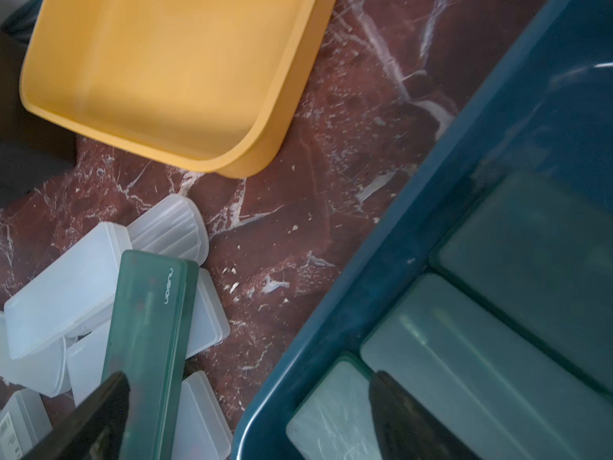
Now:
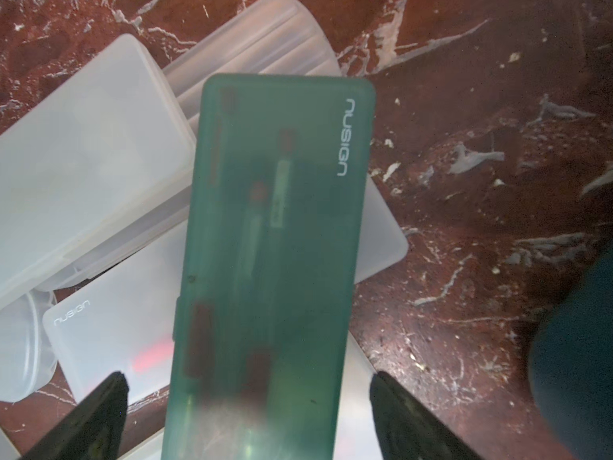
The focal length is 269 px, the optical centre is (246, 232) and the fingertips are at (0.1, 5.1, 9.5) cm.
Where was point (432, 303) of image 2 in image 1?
[251, 370]
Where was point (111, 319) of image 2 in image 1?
[93, 357]
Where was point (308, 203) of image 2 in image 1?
[155, 314]
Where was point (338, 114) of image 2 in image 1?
[166, 275]
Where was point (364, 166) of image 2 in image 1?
[180, 298]
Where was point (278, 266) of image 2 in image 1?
[144, 343]
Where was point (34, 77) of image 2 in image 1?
[81, 216]
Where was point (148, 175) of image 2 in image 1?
[107, 288]
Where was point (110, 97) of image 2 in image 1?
[95, 250]
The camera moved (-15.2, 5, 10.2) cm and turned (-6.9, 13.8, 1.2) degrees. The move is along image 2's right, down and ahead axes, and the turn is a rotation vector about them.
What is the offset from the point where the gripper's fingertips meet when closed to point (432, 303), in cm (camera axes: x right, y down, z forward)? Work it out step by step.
Match in image 1: (251, 370)
Lens distortion: small
Corrected for the turn = (251, 370) rotated by (6.9, -13.8, -1.2) degrees = (189, 334)
Parallax in x = 189 − 432 = -243 px
Pixels from centre = 189 − 246 = -57 px
Depth = (focal length × move right − pixels from centre × move ahead) / parallax = (269 × (-15.2) − (-57) × 10.2) / (-243) = (-4088.8 − (-581.4)) / (-243) = -3507.4 / (-243) = 14.4 cm
Right of the camera ≈ 10.0 cm
Down from the camera ≈ 3.5 cm
From the fingertips = (right, down, depth) − fingertips = (10.0, 3.5, 14.4) − (0.1, 5.1, 9.5) = (9.9, -1.6, 4.9) cm
Between the fingers? no
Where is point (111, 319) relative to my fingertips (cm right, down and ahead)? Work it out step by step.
Match in image 1: (93, 357)
Lens distortion: small
Corrected for the turn = (93, 357) rotated by (6.9, -13.8, -1.2) degrees = (7, 343)
Parallax in x = 7 − 111 = -104 px
Pixels from centre = 7 − 246 = -239 px
Depth = (focal length × move right − pixels from centre × move ahead) / parallax = (269 × (-15.2) − (-239) × 10.2) / (-104) = (-4088.8 − (-2437.8)) / (-104) = -1651 / (-104) = 15.9 cm
Right of the camera ≈ -8.0 cm
Down from the camera ≈ 4.8 cm
From the fingertips = (right, down, depth) − fingertips = (-8.0, 4.8, 15.9) − (0.1, 5.1, 9.5) = (-8.1, -0.3, 6.4) cm
Between the fingers? no
